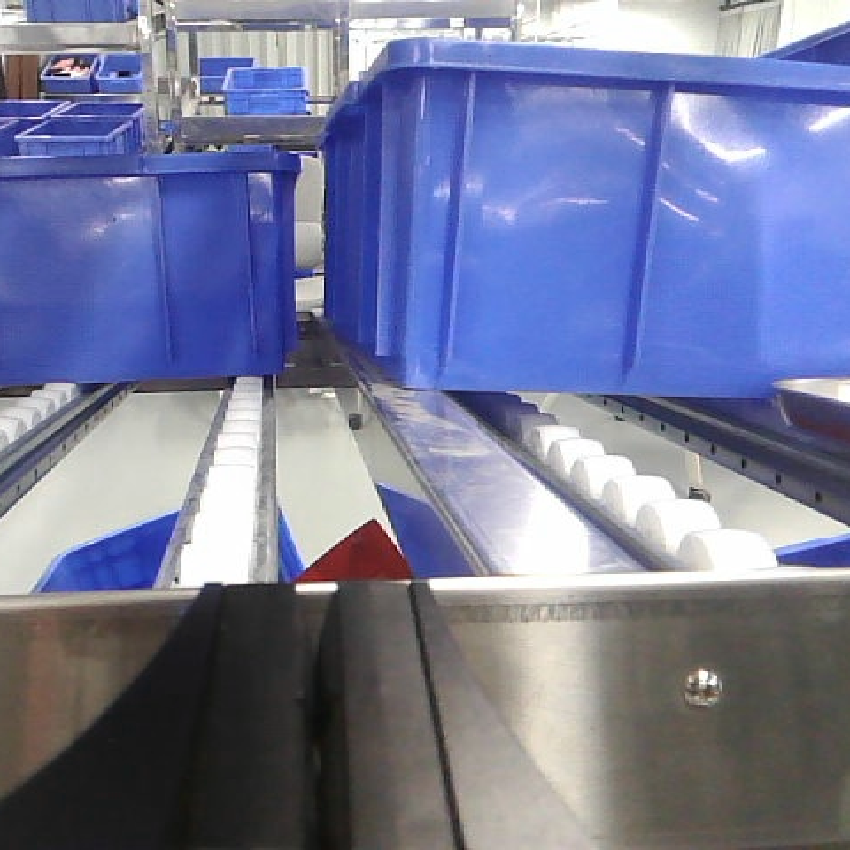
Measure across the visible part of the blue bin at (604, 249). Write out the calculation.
True size ~ 17.4 cm
Edge pixels: (600, 391), (610, 51)
Apparent size = sqrt((610 - 600)**2 + (391 - 51)**2) = 340 px
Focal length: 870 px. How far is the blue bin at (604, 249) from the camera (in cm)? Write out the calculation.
Depth = focal length * true size / apparent size = 870 * 17.4 / 340 = 44.5 cm
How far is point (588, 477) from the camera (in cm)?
38.6
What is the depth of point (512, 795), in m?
0.070
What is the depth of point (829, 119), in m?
0.460
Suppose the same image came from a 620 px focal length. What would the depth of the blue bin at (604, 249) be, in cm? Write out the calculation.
Depth = focal length * true size / apparent size = 620 * 17.4 / 340 = 31.7 cm
